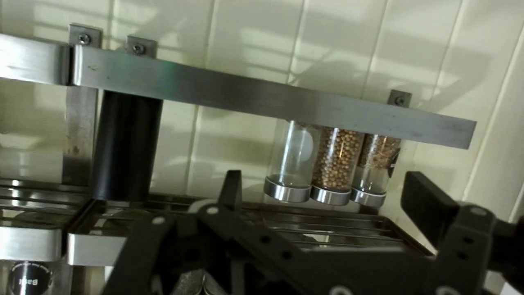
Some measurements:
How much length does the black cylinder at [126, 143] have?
The real-world length of the black cylinder at [126, 143] comes to approximately 7.1 cm.

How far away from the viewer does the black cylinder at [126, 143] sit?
The estimated depth of the black cylinder at [126, 143] from the camera is 20.3 cm.

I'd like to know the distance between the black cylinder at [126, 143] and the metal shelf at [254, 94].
Between the black cylinder at [126, 143] and the metal shelf at [254, 94], the distance is 9.3 cm.

